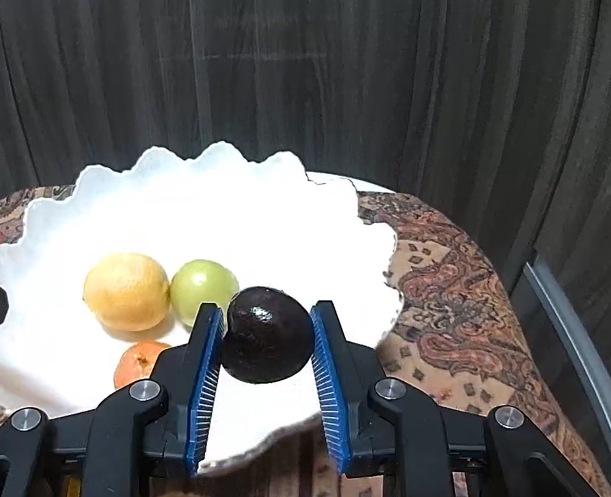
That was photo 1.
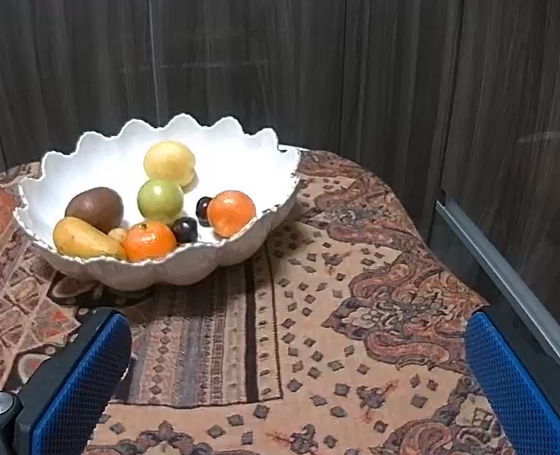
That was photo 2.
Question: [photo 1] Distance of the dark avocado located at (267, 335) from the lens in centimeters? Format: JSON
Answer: {"estimate_cm": 10.7}

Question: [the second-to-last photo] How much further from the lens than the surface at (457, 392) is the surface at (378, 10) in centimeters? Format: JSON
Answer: {"estimate_cm": 34.4}

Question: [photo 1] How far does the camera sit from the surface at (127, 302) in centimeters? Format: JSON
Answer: {"estimate_cm": 23.2}

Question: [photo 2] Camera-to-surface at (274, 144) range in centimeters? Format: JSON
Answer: {"estimate_cm": 46.4}

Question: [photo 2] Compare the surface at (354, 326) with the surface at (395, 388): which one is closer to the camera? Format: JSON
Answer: {"estimate": "surface at (395, 388)"}

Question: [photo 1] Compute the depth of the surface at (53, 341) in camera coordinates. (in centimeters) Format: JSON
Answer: {"estimate_cm": 23.5}

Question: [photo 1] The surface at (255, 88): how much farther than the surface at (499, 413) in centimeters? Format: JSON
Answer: {"estimate_cm": 59.4}

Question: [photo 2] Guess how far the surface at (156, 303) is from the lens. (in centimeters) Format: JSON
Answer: {"estimate_cm": 35.0}

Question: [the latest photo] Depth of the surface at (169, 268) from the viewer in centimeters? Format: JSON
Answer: {"estimate_cm": 31.0}

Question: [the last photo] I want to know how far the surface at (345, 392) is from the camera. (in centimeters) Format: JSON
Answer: {"estimate_cm": 27.2}

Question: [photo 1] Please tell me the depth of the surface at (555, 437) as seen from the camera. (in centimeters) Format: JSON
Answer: {"estimate_cm": 20.3}

